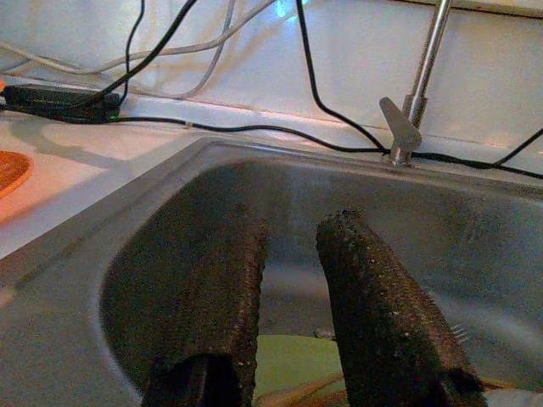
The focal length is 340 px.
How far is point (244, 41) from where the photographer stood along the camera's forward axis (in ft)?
1.468

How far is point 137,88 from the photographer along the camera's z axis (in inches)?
19.01

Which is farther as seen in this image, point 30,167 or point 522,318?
point 522,318

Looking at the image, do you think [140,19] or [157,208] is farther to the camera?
[140,19]

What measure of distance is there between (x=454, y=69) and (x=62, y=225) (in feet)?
1.584

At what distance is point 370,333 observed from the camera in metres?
0.066

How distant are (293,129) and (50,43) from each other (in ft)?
1.196

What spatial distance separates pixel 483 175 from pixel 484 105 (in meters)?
0.099

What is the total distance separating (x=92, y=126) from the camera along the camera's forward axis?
42.5 centimetres

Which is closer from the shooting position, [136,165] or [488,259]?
[136,165]

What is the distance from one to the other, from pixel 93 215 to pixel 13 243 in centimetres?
4.3

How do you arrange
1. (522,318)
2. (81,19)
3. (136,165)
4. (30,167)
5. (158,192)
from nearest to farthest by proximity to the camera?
1. (30,167)
2. (158,192)
3. (136,165)
4. (522,318)
5. (81,19)

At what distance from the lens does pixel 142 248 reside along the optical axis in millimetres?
208

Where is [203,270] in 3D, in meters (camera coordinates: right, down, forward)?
(-0.014, 0.015, 0.069)

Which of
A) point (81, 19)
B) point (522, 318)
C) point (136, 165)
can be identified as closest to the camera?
point (136, 165)

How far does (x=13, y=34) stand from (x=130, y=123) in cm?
21.4

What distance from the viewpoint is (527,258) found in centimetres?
39.9

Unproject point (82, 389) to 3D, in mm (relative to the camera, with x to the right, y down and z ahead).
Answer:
(-56, 57, 100)

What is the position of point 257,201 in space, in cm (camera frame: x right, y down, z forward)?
(-1.6, 0.3, 40.3)

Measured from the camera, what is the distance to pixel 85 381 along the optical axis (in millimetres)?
102

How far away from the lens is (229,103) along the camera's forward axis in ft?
1.599

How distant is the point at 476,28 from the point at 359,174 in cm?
24.3

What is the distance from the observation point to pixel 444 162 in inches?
18.68
